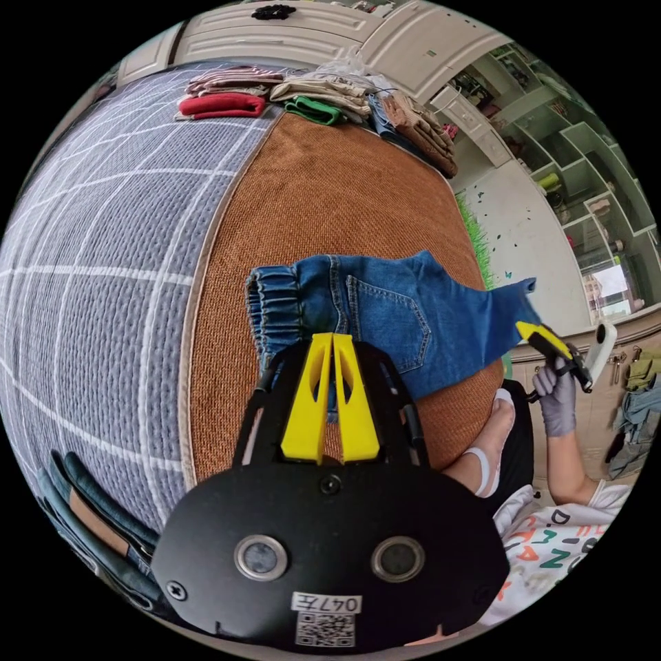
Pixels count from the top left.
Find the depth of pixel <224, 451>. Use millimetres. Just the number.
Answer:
178
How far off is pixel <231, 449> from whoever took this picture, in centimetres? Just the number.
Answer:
18.2
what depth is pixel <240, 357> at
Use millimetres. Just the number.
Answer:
211
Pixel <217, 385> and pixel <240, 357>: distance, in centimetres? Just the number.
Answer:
4.3
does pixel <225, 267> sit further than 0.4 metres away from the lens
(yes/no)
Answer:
No
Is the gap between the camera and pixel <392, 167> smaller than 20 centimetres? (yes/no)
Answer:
No
